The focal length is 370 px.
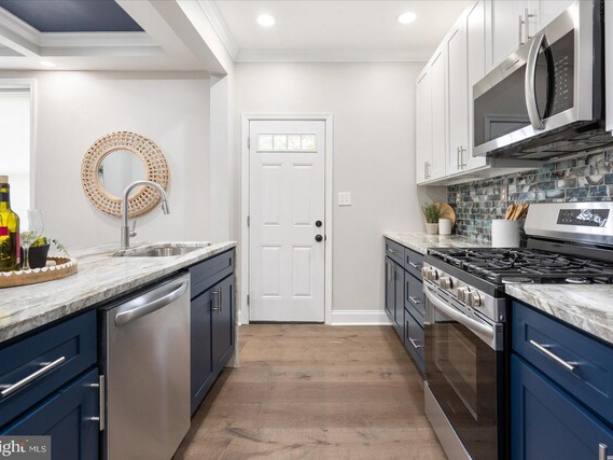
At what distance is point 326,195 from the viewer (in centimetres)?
362

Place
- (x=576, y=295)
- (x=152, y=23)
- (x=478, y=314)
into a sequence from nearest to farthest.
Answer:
(x=576, y=295)
(x=478, y=314)
(x=152, y=23)

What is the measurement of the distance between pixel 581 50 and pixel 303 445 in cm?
197

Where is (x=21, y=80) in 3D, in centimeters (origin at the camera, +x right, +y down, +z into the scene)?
(-278, -146, 373)

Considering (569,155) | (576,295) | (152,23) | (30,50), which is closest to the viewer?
(576,295)

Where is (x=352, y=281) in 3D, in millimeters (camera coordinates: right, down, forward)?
(461, 511, 3643)

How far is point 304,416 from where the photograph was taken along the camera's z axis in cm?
202

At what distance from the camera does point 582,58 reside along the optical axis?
1198 millimetres

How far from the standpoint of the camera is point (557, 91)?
1.32 m

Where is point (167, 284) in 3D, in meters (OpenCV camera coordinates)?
(-0.55, 0.22, 1.50)

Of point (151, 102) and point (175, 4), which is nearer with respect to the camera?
point (175, 4)

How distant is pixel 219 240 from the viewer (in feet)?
11.1

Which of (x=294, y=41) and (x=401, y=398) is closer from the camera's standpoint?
(x=401, y=398)

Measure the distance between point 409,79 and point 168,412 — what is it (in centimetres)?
340

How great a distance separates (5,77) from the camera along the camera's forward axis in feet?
12.3

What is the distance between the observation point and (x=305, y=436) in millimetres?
1843

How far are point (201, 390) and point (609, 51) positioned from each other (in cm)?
225

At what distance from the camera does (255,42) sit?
3376 mm

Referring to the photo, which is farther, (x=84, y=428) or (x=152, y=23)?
(x=152, y=23)

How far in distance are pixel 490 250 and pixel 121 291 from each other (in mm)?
1624

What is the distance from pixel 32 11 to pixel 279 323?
3.30 meters

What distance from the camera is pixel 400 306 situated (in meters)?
2.85

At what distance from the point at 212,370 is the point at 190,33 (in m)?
2.22
